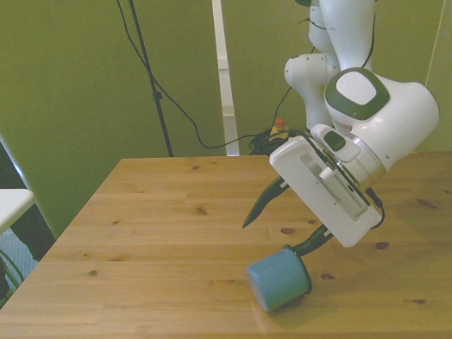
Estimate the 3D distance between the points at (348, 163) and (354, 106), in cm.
8.8
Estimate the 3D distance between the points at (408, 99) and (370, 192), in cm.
15.2
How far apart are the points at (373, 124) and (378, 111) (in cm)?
2.2
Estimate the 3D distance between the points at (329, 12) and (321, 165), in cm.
31.7
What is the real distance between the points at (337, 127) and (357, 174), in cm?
12.5
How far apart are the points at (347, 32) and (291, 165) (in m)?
0.314
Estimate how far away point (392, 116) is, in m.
0.496
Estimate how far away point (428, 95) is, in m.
0.496
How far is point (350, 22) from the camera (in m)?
0.633
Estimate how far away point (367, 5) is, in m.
0.614
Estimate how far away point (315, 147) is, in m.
0.502
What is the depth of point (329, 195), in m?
0.528
